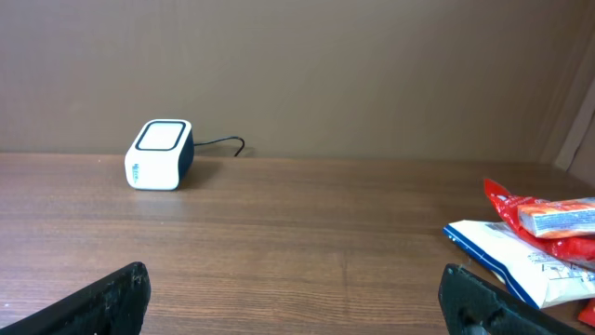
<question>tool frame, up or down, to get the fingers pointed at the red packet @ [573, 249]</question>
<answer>down</answer>
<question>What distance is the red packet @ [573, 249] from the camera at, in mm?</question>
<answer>289</answer>
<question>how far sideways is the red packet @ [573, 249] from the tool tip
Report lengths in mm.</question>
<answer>right: 268</answer>
